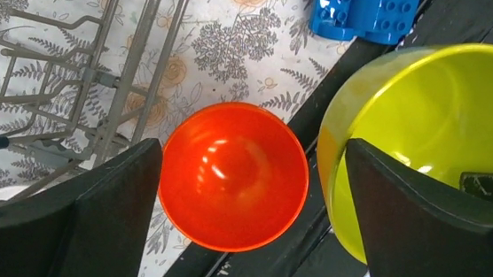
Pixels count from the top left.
What's the range from the camera to the orange bowl at pixel column 235, row 173? A rough figure will do.
Answer:
around 313 millimeters
Which side would I find the orange bowl at pixel column 235, row 173 on relative to my fingers, left or right?
Answer:
left
how far is the yellow-green bowl at pixel column 446, row 104 in front of gripper along the direction its pointing
A rough figure will do.
Answer:
around 44 millimeters
Which way should the end effector shift to line up with the yellow-green bowl at pixel column 446, row 104, left or right?
Answer:
right
